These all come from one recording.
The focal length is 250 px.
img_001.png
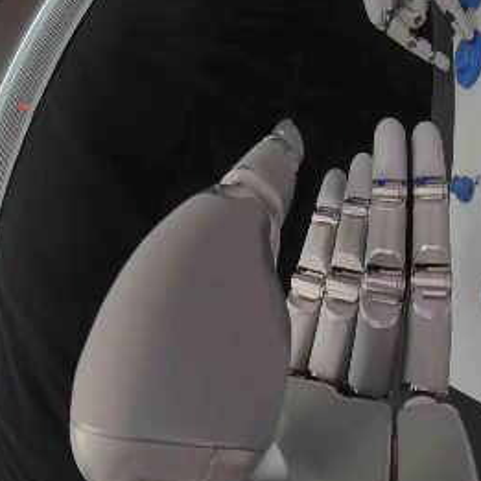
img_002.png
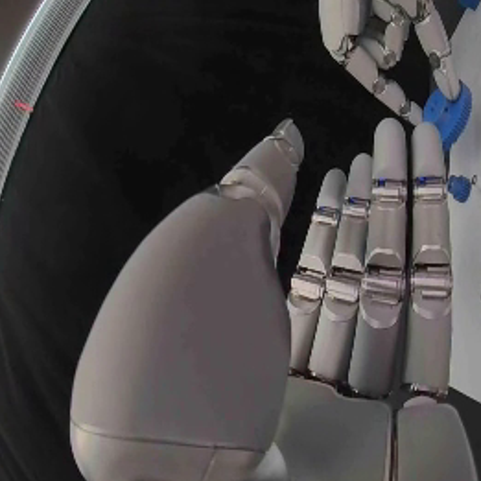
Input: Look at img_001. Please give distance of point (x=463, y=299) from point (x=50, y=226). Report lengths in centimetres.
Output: 103.2 cm
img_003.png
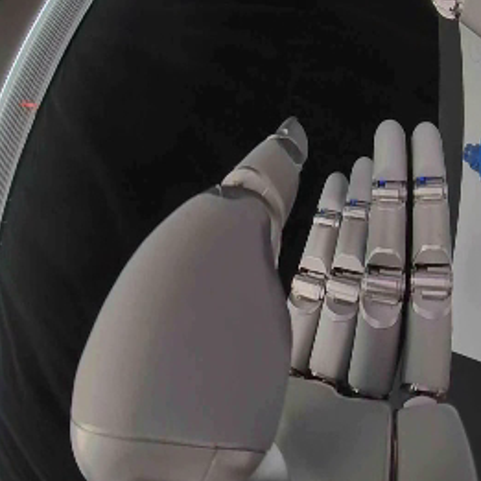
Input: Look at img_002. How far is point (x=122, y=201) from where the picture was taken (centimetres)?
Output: 66.2 cm
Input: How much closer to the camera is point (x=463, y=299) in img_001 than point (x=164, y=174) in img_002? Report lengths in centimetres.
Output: 47.2 cm
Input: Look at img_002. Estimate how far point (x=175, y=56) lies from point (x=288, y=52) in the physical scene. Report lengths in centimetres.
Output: 35.4 cm
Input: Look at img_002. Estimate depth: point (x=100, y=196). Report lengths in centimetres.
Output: 68.7 cm
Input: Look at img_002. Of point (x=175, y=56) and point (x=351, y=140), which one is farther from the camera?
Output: point (x=175, y=56)
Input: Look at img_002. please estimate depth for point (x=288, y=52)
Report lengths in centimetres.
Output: 61.2 cm
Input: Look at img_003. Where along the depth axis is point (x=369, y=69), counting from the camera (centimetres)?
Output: 54.7 cm
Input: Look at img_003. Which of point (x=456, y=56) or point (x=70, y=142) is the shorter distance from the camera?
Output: point (x=456, y=56)
